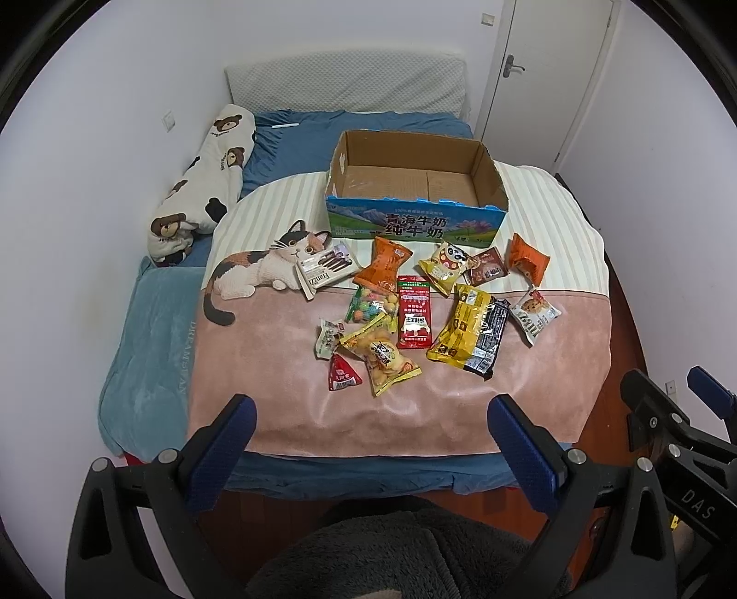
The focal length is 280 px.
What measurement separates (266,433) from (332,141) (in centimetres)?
135.2

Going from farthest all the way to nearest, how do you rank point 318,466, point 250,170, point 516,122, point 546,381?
1. point 516,122
2. point 250,170
3. point 318,466
4. point 546,381

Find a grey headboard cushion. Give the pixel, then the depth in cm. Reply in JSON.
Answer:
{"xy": [346, 88], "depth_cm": 130.5}

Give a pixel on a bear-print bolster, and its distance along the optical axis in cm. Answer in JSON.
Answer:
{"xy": [203, 184], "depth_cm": 97.8}

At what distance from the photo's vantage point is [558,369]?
18.72 inches

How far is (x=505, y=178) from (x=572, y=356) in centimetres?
49.0

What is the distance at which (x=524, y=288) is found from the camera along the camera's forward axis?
21.06 inches

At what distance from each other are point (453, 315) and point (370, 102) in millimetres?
1570

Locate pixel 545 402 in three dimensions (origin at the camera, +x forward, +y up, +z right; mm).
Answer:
(464, -183, 350)

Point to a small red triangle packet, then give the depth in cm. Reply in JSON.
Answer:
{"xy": [342, 374], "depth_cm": 47.6}

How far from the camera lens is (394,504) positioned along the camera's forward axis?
2.219 ft

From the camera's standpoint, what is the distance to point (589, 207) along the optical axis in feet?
5.16

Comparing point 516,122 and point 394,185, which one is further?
point 516,122

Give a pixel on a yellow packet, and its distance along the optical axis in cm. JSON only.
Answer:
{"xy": [463, 325], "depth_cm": 50.1}

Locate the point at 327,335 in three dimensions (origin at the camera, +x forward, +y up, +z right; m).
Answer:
(0.491, -0.043, -0.074)

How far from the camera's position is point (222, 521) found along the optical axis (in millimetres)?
886

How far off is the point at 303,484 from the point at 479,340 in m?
0.57

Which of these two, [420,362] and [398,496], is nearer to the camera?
[420,362]

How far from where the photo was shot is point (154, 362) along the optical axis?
69.2cm

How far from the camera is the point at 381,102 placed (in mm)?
1405

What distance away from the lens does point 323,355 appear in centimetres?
49.1
